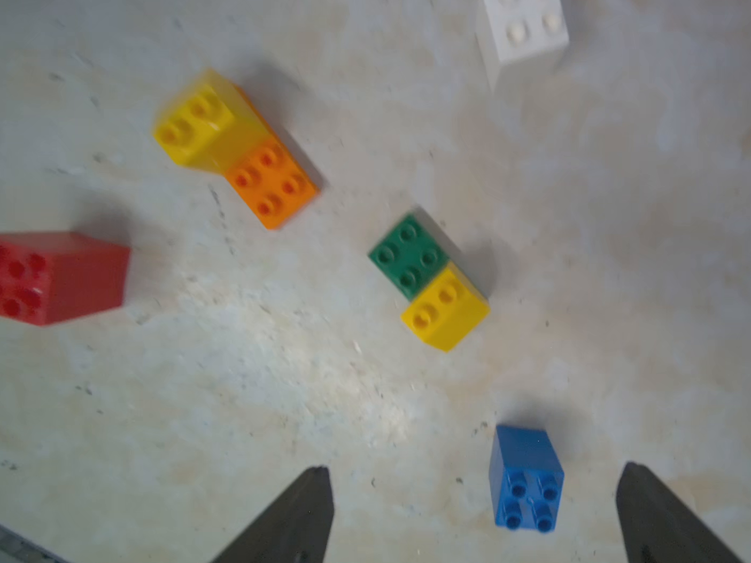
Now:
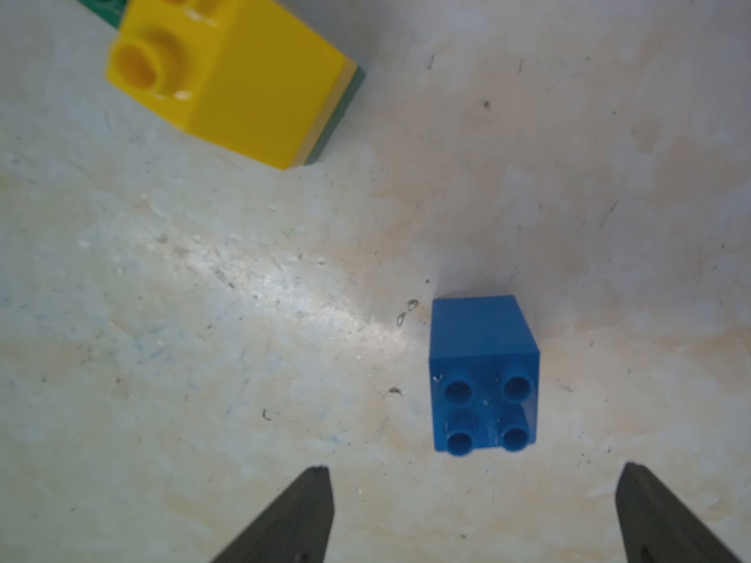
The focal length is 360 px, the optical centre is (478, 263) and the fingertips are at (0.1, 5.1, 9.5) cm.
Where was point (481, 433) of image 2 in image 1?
[526, 518]
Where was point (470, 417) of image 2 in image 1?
[520, 507]
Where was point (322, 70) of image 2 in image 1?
[479, 312]
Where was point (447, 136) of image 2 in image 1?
[523, 336]
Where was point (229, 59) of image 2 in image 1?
[451, 316]
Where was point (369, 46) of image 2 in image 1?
[490, 288]
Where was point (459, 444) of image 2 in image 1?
[513, 522]
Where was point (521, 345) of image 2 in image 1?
[555, 467]
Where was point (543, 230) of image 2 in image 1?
[568, 394]
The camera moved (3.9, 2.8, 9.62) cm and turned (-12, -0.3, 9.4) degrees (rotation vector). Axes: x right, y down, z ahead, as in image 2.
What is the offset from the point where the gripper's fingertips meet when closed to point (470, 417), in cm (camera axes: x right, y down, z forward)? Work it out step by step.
Match in image 1: (520, 507)
Lens distortion: small
Corrected for the turn = (520, 507) rotated by (12, 0.3, -9.4) degrees = (547, 401)
Parallax in x = 547 - 470 = 77 px
Pixels from centre = 547 - 478 = 69 px
Depth = (focal length × move right - pixels from centre × move ahead) / parallax = (360 × 3.9 - 69 × 9.62) / 77 = (1404 - 663.78) / 77 = 740.22 / 77 = 9.6 cm
Right of the camera ≈ -0.2 cm
Down from the camera ≈ 3.8 cm
From the fingertips = (right, down, depth) - fingertips = (-0.2, 3.8, 9.6) - (0.1, 5.1, 9.5) = (-0.3, -1.3, 0.1) cm
Is that point where the fingertips would close? maybe
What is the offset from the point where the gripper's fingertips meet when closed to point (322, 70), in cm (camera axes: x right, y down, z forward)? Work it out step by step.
Match in image 1: (479, 312)
Lens distortion: small, but non-square pixels can throw off triangulation
Estimated depth ≈ 8.8 cm
Right of the camera ≈ -3.8 cm
Down from the camera ≈ -4.5 cm
From the fingertips = (right, down, depth) - fingertips = (-3.8, -4.5, 8.8) - (0.1, 5.1, 9.5) = (-3.9, -9.6, -0.7) cm
Is that point where the fingertips would close? no
